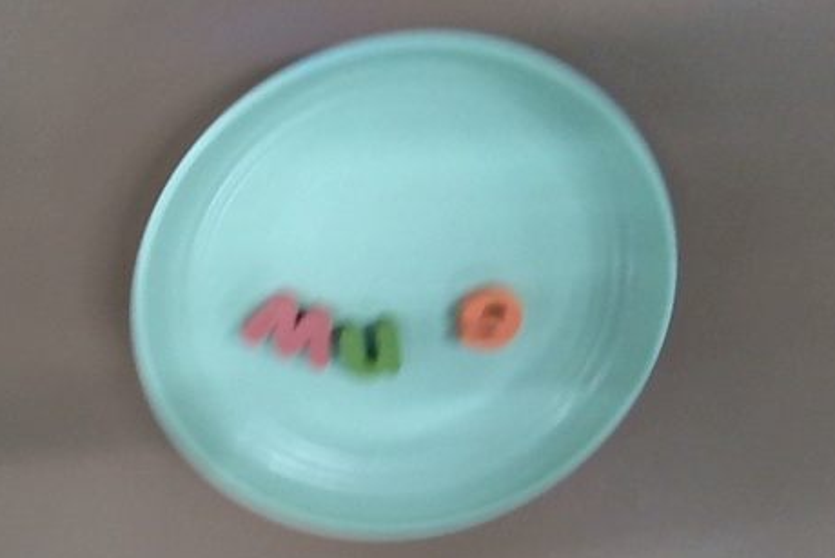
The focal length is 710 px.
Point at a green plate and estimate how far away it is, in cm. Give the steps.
Position in the image: (405, 159)
Opposite edges: (133, 285), (676, 285)
Apparent span = 676 - 133 = 543 px
Actual span: about 19.5 cm
Depth = focal length * actual span / apparent span = 710 * 19.5 / 543 = 25.5 cm
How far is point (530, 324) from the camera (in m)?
0.288
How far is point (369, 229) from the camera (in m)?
0.258
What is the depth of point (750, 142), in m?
0.264
